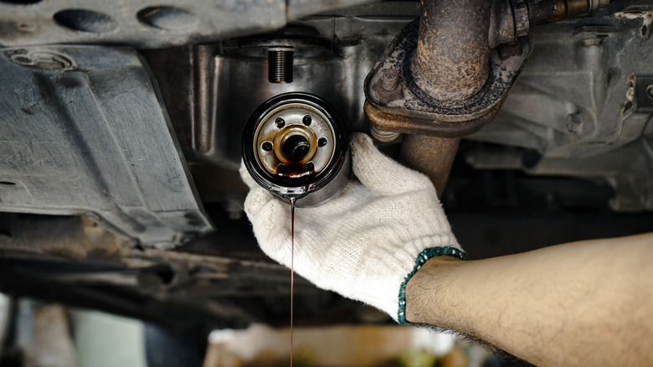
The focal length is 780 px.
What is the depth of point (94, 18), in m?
0.417
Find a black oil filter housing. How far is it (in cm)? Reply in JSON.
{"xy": [297, 148], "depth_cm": 52.3}
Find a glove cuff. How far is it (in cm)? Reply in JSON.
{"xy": [417, 266], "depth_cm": 52.0}
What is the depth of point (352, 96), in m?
0.541
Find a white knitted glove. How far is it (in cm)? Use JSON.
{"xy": [359, 230], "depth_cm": 55.6}
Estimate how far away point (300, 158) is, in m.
0.522
